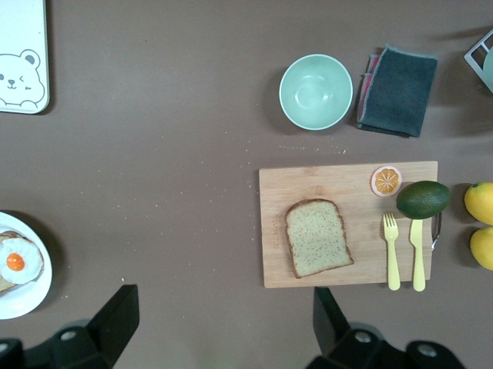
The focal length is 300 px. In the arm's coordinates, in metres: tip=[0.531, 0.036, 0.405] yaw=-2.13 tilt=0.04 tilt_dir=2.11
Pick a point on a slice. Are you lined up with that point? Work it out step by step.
Slice: at (316, 232)
Where the gripper would land: (244, 184)
Gap right in the picture ≈ 0.131 m
Gap up in the picture ≈ -0.089 m
Picture right, in the arm's axes = (cos(yaw), sin(yaw)) = (cos(-2.13), sin(-2.13)) = (-0.531, -0.848)
Picture up, in the arm's axes = (-sin(yaw), cos(yaw)) = (0.848, -0.531)
Move = gap right × picture right + gap up × picture up = 0.131 × (-0.531, -0.848) + (-0.089) × (0.848, -0.531) = (-0.145, -0.064) m
Target = tip + move = (0.531, 0.036) + (-0.145, -0.064) = (0.386, -0.028) m
Length of the move = √((-0.145)² + (-0.064)²) = 0.158 m
Lined up (within 0.02 m)? 0.158 ≥ 0.02, so no
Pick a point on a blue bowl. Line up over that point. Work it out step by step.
Blue bowl: at (316, 88)
Where the gripper would land: (244, 184)
Gap right in the picture ≈ 0.128 m
Gap up in the picture ≈ 0.171 m
Picture right, in the arm's axes = (cos(yaw), sin(yaw)) = (cos(-2.13), sin(-2.13)) = (-0.531, -0.848)
Picture up, in the arm's axes = (-sin(yaw), cos(yaw)) = (0.848, -0.531)
Move = gap right × picture right + gap up × picture up = 0.128 × (-0.531, -0.848) + 0.171 × (0.848, -0.531) = (0.077, -0.199) m
Target = tip + move = (0.531, 0.036) + (0.077, -0.199) = (0.608, -0.163) m
Length of the move = √(0.077² + (-0.199)²) = 0.213 m
Lined up before moving (within 0.02 m)? 0.213 ≥ 0.02, so no
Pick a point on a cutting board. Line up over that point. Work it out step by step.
Cutting board: at (343, 184)
Where the gripper would land: (244, 184)
Gap right in the picture ≈ 0.183 m
Gap up in the picture ≈ -0.001 m
Picture right, in the arm's axes = (cos(yaw), sin(yaw)) = (cos(-2.13), sin(-2.13)) = (-0.531, -0.848)
Picture up, in the arm's axes = (-sin(yaw), cos(yaw)) = (0.848, -0.531)
Move = gap right × picture right + gap up × picture up = 0.183 × (-0.531, -0.848) + (-0.001) × (0.848, -0.531) = (-0.098, -0.155) m
Target = tip + move = (0.531, 0.036) + (-0.098, -0.155) = (0.433, -0.119) m
Length of the move = √((-0.098)² + (-0.155)²) = 0.183 m
Lined up before moving (within 0.02 m)? 0.183 ≥ 0.02, so no
